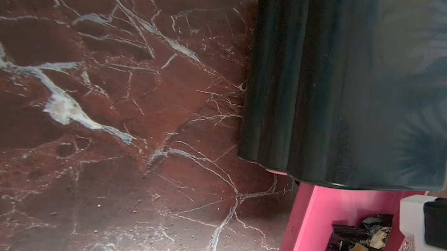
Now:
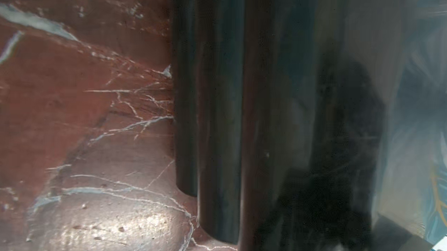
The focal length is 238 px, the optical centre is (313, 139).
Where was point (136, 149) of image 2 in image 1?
[213, 132]
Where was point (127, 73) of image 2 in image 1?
[219, 84]
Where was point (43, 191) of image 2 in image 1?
[160, 146]
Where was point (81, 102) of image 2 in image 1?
[192, 96]
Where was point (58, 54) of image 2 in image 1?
[188, 68]
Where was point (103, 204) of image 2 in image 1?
[187, 165]
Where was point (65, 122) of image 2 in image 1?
[181, 106]
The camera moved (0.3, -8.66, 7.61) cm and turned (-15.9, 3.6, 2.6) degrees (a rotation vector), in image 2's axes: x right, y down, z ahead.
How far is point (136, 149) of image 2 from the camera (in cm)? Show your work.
In image 1: (213, 132)
Lens distortion: small
Without the rotation = (213, 132) rotated by (15.9, -3.6, -2.6) degrees = (188, 68)
Parallax in y = 68 - 149 = -81 px
Pixels from centre = 68 - 139 = -71 px
Depth = (focal length × move down - pixels from centre × move ahead) / parallax = (238 × (-8.66) - (-71) × 7.61) / (-81) = (-2061.08 - (-540.31)) / (-81) = -1520.77 / (-81) = 18.8 cm
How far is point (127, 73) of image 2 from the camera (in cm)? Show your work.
In image 1: (219, 84)
Lens distortion: small
Without the rotation = (219, 84) rotated by (15.9, -3.6, -2.6) degrees = (185, 10)
Parallax in y = 10 - 73 = -63 px
Pixels from centre = 10 - 139 = -129 px
Depth = (focal length × move down - pixels from centre × move ahead) / parallax = (238 × (-8.66) - (-129) × 7.61) / (-63) = (-2061.08 - (-981.69)) / (-63) = -1079.39 / (-63) = 17.1 cm
